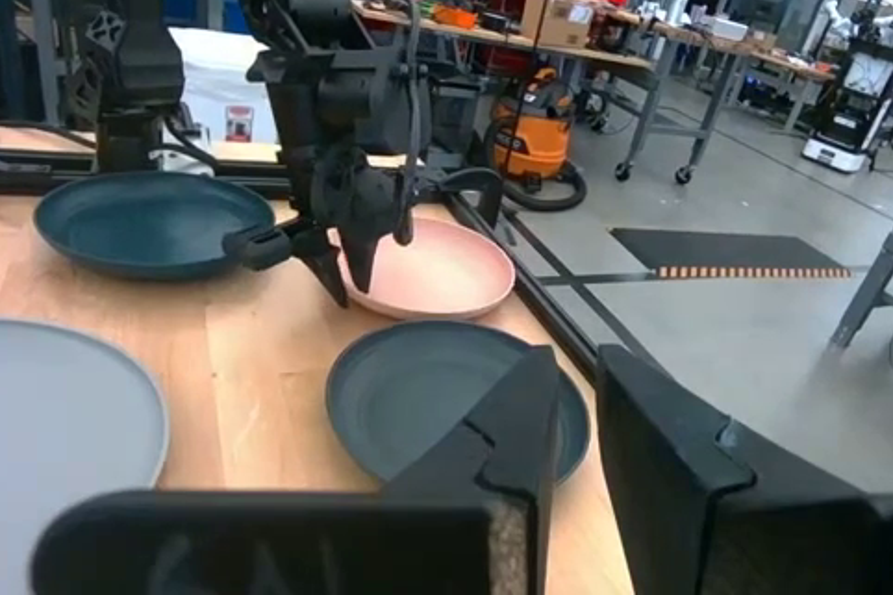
The left/right displacement of the grey plate at pixel (43, 425) relative to the tool tip is 0.289 m left.
Judging by the wrist camera, the tool tip reaches alignment with the grey plate at pixel (43, 425) by moving down.
Measured along the approach axis, the fingertips are short of the grey plate at pixel (43, 425) by 0.199 m.
